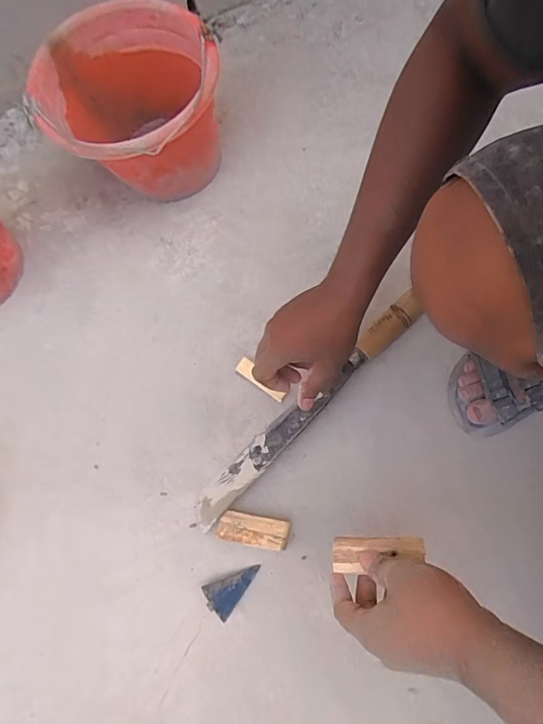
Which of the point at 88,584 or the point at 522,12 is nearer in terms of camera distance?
the point at 522,12

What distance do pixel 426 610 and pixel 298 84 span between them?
2.583 ft

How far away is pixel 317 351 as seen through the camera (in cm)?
39.5

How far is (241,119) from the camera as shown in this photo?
0.74 m

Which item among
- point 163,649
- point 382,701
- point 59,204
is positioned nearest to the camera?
point 382,701

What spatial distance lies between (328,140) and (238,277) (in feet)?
0.89

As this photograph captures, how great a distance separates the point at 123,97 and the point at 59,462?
21.70 inches

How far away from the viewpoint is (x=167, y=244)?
706 millimetres

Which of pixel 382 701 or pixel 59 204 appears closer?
pixel 382 701

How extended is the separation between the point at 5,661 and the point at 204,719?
0.25 m

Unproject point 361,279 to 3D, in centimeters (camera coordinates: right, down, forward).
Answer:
(8.6, -7.3, 37.6)

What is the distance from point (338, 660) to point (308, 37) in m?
0.94

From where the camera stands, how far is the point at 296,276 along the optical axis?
64.1 cm

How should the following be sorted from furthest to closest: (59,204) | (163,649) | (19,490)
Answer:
(59,204), (19,490), (163,649)

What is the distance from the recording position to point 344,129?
68.4cm

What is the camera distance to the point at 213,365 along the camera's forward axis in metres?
0.63

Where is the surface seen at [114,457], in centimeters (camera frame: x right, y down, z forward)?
(-19.8, 13.0, 61.2)

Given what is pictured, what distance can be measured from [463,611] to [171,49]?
2.563ft

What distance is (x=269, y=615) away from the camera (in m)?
0.51

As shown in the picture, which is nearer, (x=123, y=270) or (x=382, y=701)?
(x=382, y=701)

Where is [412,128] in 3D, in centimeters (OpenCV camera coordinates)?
(12.2, -19.5, 34.7)

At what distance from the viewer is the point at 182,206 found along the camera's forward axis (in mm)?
722

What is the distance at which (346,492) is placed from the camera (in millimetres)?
536
